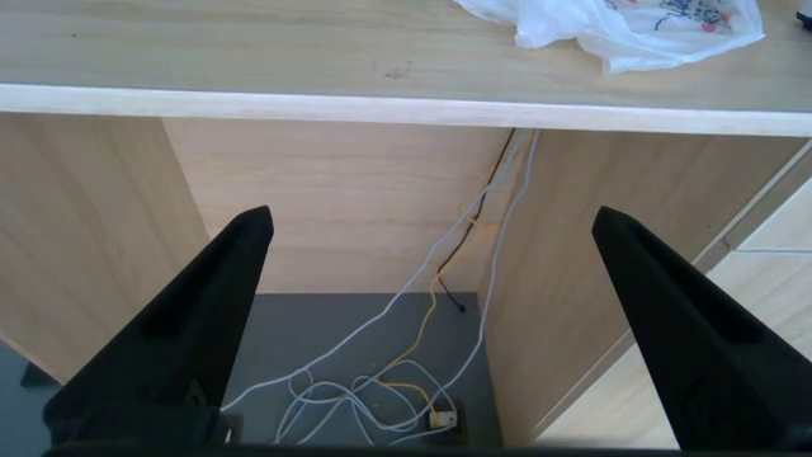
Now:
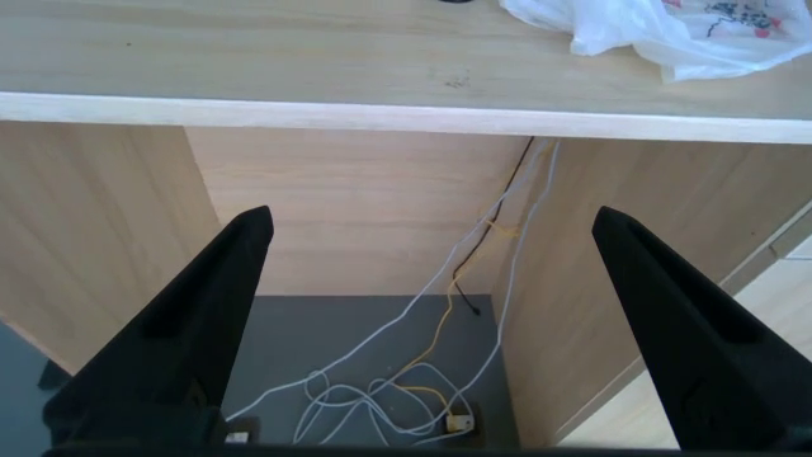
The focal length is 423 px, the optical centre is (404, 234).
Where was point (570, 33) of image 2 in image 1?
[515, 26]
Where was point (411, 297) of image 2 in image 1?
[393, 295]
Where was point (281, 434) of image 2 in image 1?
[264, 432]
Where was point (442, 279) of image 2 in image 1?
[424, 277]
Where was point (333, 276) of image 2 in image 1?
[317, 273]
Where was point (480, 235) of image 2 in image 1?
[463, 233]
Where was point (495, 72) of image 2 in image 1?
[437, 64]
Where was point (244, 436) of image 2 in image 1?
[228, 433]
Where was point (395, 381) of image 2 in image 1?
[379, 378]
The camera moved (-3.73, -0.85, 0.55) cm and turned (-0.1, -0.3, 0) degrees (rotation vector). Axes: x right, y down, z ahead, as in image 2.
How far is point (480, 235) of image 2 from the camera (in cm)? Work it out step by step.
Match in image 1: (463, 233)
Lens distortion: small
Without the rotation = (463, 233) rotated by (0.1, 0.3, 0) degrees = (465, 232)
Parallax in x = 465 - 480 = -15 px
Pixels from centre = 465 - 404 = 61 px
Depth = (focal length * move right - pixels from centre * move ahead) / parallax = (423 * (-3.73) - 61 * 0.55) / (-15) = (-1577.79 - 33.55) / (-15) = -1611.34 / (-15) = 107.4 cm
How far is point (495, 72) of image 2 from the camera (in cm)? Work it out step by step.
Match in image 1: (437, 64)
Lens distortion: small
Without the rotation = (437, 64) rotated by (0.1, 0.3, 0) degrees = (439, 63)
Parallax in x = 439 - 495 = -56 px
Pixels from centre = 439 - 404 = 35 px
Depth = (focal length * move right - pixels from centre * move ahead) / parallax = (423 * (-3.73) - 35 * 0.55) / (-56) = (-1577.79 - 19.25) / (-56) = -1597.04 / (-56) = 28.5 cm
